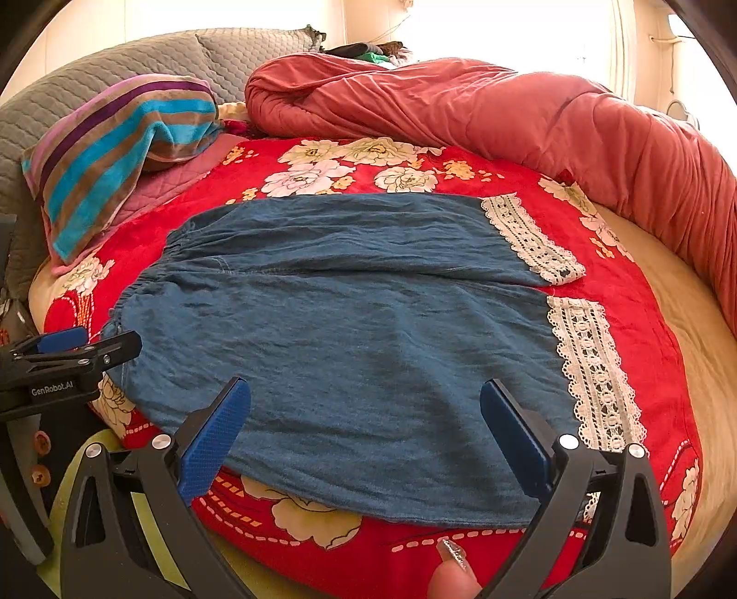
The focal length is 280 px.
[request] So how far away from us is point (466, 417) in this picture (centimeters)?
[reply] 15.6cm
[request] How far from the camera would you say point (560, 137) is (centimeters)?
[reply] 42.8cm
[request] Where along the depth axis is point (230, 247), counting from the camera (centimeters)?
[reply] 29.7cm
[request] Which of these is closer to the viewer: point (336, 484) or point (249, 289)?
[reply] point (336, 484)
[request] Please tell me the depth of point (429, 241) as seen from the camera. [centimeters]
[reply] 30.8cm
